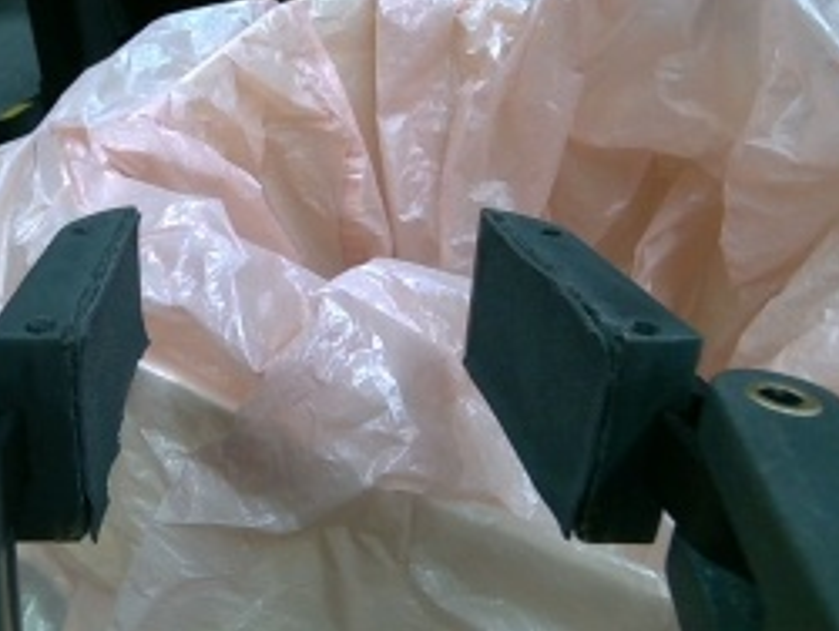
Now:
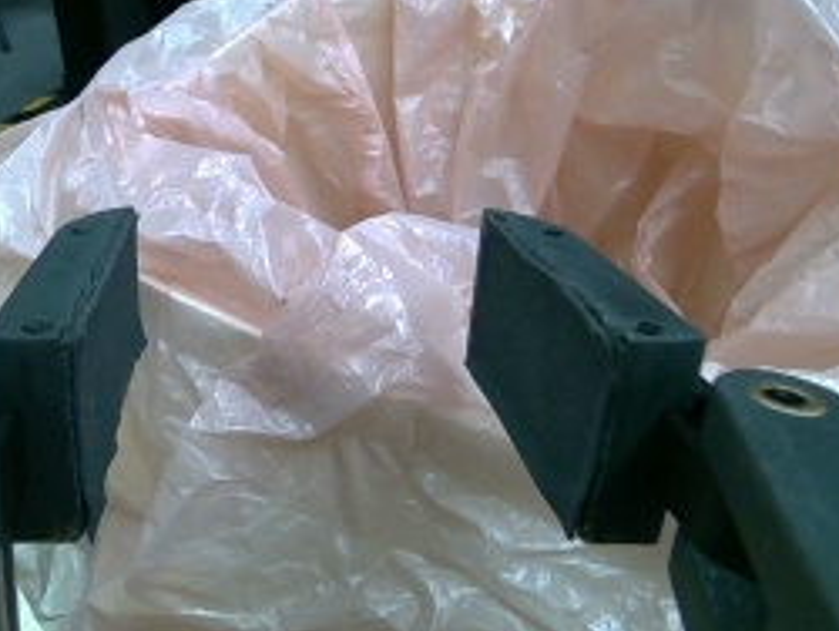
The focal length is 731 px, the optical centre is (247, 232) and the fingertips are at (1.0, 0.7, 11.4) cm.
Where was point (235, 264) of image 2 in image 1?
[205, 332]
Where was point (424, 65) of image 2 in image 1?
[408, 83]
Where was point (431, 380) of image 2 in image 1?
[429, 469]
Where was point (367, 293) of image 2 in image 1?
[354, 367]
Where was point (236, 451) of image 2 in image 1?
[210, 544]
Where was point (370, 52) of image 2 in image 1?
[351, 69]
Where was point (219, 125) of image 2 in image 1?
[190, 158]
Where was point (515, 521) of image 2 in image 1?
[527, 627]
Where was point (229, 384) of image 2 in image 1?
[201, 466]
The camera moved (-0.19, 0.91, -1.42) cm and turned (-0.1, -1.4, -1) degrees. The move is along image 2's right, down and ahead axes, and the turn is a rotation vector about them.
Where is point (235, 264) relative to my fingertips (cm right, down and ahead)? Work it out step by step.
Same point in image 1: (205, 332)
Lens distortion: small
With the camera's turn undone = (205, 332) rotated by (0.1, 1.4, 1) degrees = (221, 330)
Disparity in y = 330 - 264 = 66 px
Pixels from centre = 330 - 232 = 98 px
Depth = (focal length * move down - pixels from centre * move ahead) / disparity = (731 * 0.91 - 98 * (-1.42)) / 66 = (665.21 - (-139.16)) / 66 = 804.37 / 66 = 12.2 cm
Right of the camera = (x - centre x) * depth / focal length = (235 - 247) * 12.2 / 731 = -0.2 cm
Down from the camera = (y - centre y) * depth / focal length = (264 - 232) * 12.2 / 731 = 0.5 cm
From the fingertips = (right, down, depth) - fingertips = (-0.2, 0.5, 12.2) - (1.0, 0.7, 11.4) = (-1.2, -0.2, 0.8) cm
Is that point where the fingertips would close? maybe
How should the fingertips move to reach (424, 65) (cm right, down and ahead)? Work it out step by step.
Same point in image 1: (408, 83)
Lens distortion: small
With the camera's turn undone = (408, 83) rotated by (0.1, 1.4, 1) degrees = (430, 84)
Disparity in y = 84 - 65 = 19 px
Pixels from centre = 84 - 232 = -148 px
Depth = (focal length * move down - pixels from centre * move ahead) / disparity = (731 * 0.91 - (-148) * (-1.42)) / 19 = (665.21 - 210.16) / 19 = 455.05 / 19 = 23.9 cm
Right of the camera = (x - centre x) * depth / focal length = (424 - 247) * 23.9 / 731 = 5.8 cm
Down from the camera = (y - centre y) * depth / focal length = (65 - 232) * 23.9 / 731 = -5.5 cm
From the fingertips = (right, down, depth) - fingertips = (5.8, -5.5, 23.9) - (1.0, 0.7, 11.4) = (4.8, -6.2, 12.5) cm
Is that point where the fingertips would close? no
